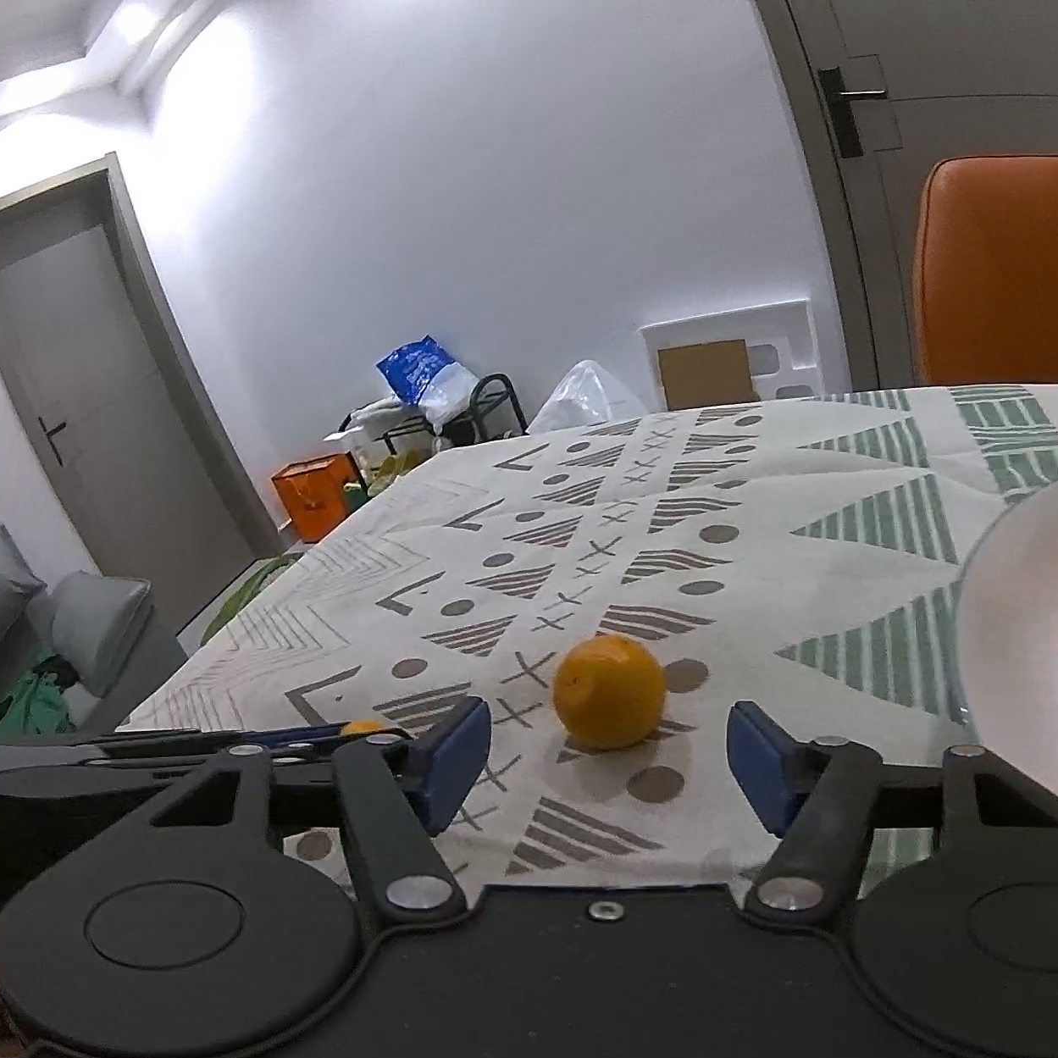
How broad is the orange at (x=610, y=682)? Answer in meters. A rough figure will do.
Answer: ~0.04 meters
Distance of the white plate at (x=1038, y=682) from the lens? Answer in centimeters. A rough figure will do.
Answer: ~16 centimeters
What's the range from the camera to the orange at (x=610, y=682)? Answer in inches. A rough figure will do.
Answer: ~8 inches
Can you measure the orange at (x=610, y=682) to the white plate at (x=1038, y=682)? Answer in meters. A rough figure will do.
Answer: ~0.14 meters
